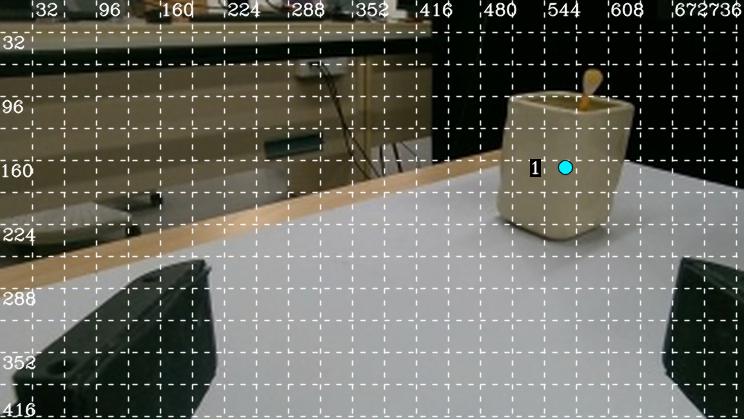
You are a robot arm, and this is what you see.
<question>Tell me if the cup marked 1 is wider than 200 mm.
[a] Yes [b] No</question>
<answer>[b] No</answer>
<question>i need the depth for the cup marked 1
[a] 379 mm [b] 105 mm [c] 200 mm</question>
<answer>[a] 379 mm</answer>
